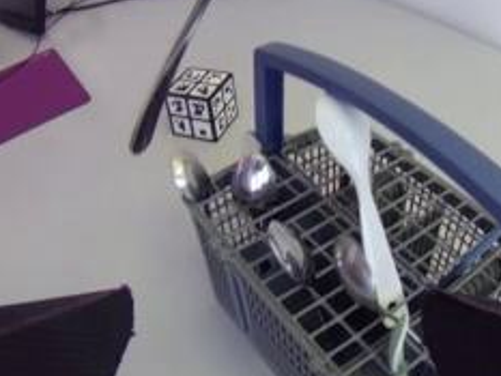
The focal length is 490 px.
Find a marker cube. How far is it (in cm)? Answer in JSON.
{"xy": [201, 104], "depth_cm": 52.9}
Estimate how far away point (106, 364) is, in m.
0.091
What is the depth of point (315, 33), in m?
0.762
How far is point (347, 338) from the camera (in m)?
0.243
